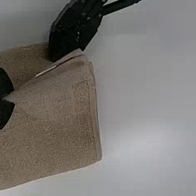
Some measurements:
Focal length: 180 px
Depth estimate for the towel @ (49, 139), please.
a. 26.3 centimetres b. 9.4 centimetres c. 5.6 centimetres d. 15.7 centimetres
a
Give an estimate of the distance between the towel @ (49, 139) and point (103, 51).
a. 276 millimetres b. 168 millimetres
b
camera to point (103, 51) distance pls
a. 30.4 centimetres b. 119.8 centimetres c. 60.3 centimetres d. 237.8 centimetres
a
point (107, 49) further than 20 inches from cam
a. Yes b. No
b
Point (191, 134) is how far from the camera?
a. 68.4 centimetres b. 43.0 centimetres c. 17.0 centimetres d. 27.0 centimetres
b
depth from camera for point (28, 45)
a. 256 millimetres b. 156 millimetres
a
